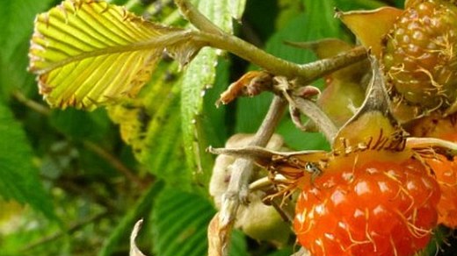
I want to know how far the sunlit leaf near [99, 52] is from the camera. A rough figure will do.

126 mm

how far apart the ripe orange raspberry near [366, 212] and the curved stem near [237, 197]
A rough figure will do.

15 mm

